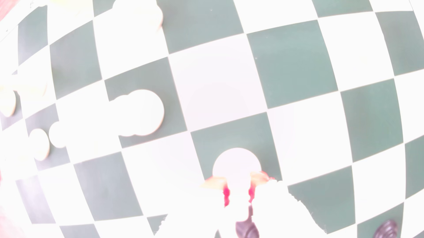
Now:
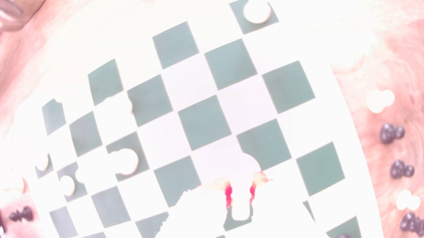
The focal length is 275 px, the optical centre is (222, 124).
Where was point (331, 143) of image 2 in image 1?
out of view
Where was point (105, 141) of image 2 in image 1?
[106, 73]
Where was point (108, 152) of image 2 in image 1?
[112, 95]
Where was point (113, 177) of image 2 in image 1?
[116, 139]
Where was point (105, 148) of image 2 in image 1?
[105, 86]
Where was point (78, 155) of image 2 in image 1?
[58, 96]
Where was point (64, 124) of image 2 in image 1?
[45, 43]
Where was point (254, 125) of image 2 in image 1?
[366, 81]
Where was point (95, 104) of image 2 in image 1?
[97, 12]
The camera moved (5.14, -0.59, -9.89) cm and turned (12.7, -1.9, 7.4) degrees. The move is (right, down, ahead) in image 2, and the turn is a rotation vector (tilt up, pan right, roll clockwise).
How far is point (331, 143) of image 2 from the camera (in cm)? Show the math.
In image 1: out of view, so can't triangulate
Depth by eye ~ 21.4 cm
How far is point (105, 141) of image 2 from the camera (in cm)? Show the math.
In image 1: (106, 73)
Lens distortion: too large to triangulate
Depth by eye ~ 23.1 cm
